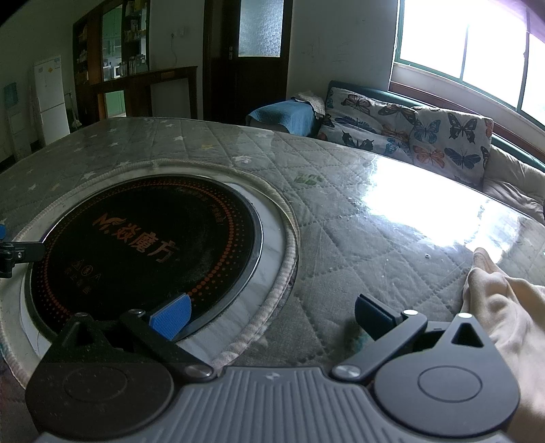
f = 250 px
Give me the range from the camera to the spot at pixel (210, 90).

Roughly 211.9 cm from the viewpoint.

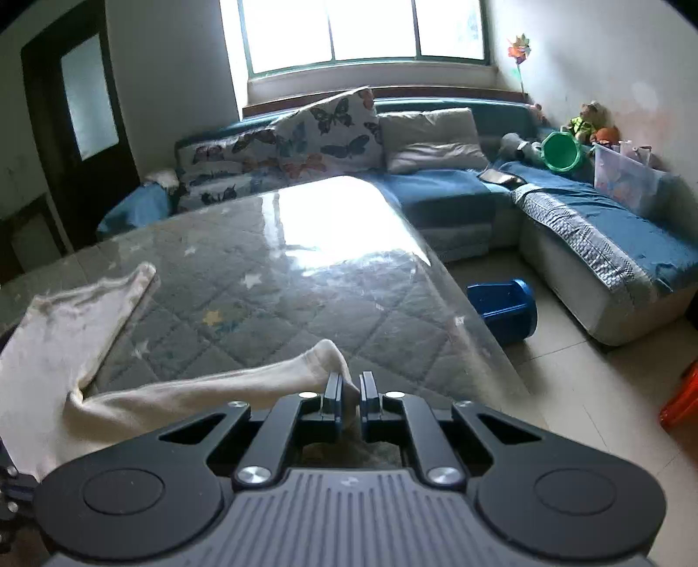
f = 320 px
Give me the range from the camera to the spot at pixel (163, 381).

Roughly 22.2 cm from the viewpoint.

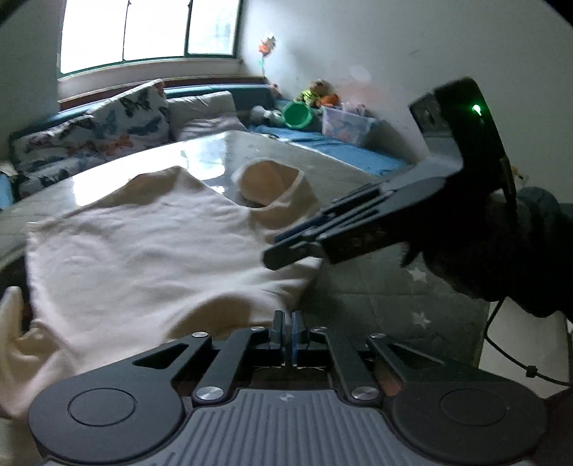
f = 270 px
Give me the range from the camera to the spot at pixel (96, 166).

Roughly 120.8 cm from the viewpoint.

